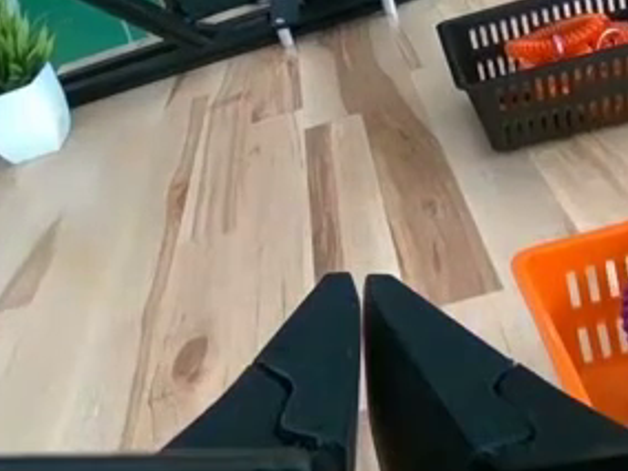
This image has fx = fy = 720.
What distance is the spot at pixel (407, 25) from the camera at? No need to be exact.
The spot at pixel (407, 25) sits about 65 cm away.
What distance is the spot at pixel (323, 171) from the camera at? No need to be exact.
The spot at pixel (323, 171) sits about 48 cm away.
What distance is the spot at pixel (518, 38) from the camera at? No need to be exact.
The spot at pixel (518, 38) sits about 45 cm away.
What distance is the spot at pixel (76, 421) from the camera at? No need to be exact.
The spot at pixel (76, 421) sits about 35 cm away.
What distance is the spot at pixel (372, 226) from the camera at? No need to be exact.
The spot at pixel (372, 226) sits about 41 cm away.
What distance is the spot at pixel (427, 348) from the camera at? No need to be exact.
The spot at pixel (427, 348) sits about 8 cm away.
